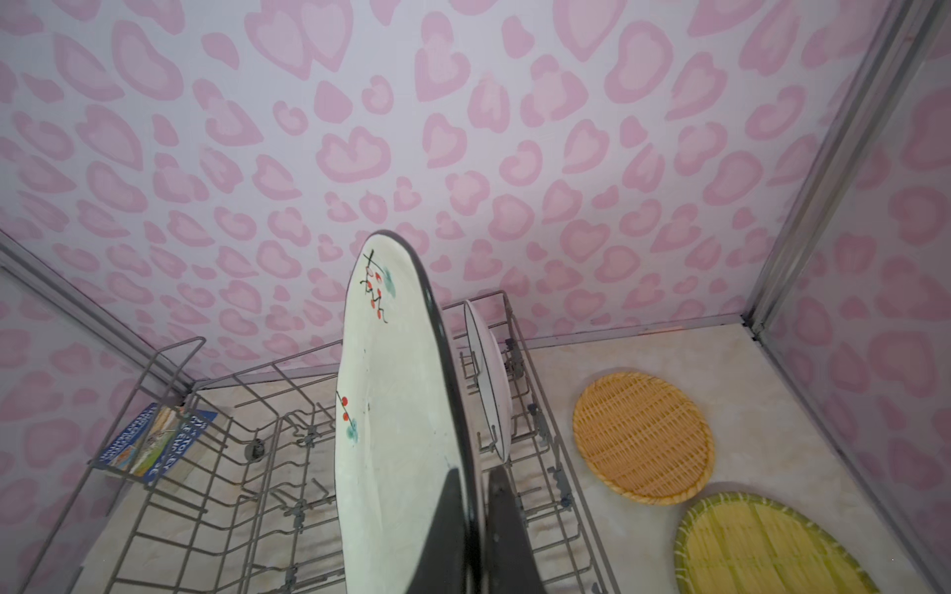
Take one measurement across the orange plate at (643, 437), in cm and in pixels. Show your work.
Real span ≈ 17.4 cm
Edge pixels: (602, 481), (687, 396)
Span in the image = √((687 − 602)² + (481 − 396)²) = 120 px
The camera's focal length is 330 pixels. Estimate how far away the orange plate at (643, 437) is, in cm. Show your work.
Distance from the camera = focal length × real span ÷ span in the image = 330 × 17.4 ÷ 120 = 47.8 cm
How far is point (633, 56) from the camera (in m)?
0.364
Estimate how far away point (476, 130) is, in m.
0.419
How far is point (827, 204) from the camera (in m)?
0.433
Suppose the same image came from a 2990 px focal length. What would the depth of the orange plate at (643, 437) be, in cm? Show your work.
Distance from the camera = focal length × real span ÷ span in the image = 2990 × 17.4 ÷ 120 = 433.5 cm
